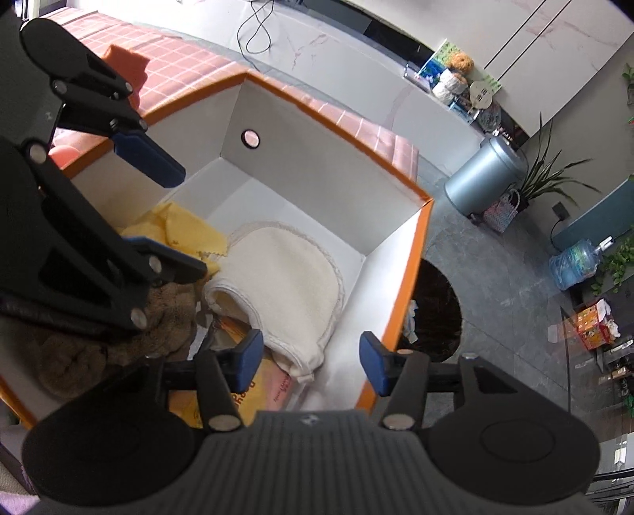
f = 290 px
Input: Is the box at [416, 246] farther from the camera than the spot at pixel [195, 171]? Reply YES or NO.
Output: NO
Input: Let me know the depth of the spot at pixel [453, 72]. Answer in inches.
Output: 43.1 in
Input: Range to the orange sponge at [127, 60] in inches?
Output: 9.0 in
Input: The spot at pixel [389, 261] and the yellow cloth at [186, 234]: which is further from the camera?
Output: the spot at pixel [389, 261]
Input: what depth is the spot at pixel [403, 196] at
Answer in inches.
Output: 9.8 in
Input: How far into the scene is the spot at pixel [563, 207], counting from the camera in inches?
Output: 56.4 in
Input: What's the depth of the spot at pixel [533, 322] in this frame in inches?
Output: 48.8 in
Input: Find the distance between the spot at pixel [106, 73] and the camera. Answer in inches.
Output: 4.1 in
